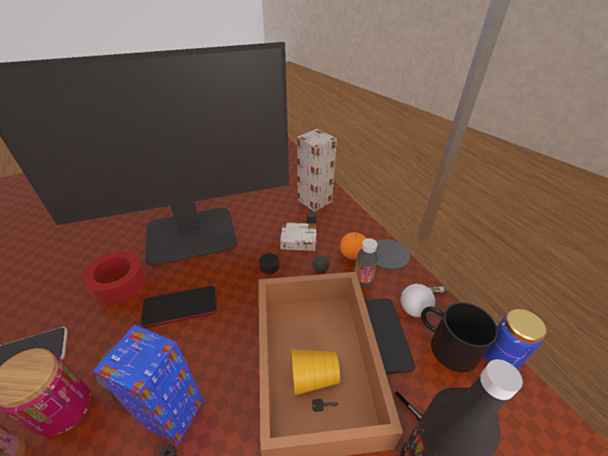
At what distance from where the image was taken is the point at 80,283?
30.34 inches

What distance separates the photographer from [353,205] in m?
0.989

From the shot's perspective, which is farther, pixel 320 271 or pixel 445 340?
pixel 320 271

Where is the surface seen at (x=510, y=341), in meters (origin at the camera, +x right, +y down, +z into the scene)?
(0.345, 0.190, 0.568)

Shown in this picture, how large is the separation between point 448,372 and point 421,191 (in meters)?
2.147

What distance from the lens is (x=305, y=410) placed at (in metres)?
0.568

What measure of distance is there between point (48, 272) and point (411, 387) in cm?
83.0

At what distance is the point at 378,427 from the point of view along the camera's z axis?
1.589 ft

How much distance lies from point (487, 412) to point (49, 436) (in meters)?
0.629

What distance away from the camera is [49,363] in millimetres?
497

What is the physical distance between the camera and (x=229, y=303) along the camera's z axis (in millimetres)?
731

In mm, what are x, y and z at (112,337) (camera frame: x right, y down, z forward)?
(-377, 216, 669)

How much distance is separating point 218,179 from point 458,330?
615 mm

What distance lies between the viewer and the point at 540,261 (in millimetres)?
2070

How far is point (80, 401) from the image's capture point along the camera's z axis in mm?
546

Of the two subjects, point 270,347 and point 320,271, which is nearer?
point 270,347

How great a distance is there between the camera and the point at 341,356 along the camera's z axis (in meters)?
0.640

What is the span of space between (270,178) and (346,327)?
39.7 centimetres

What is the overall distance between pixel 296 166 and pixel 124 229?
21.88 inches

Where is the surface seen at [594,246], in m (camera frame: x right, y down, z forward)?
(1.853, 0.119, 2.165)

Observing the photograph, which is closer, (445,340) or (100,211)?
(445,340)
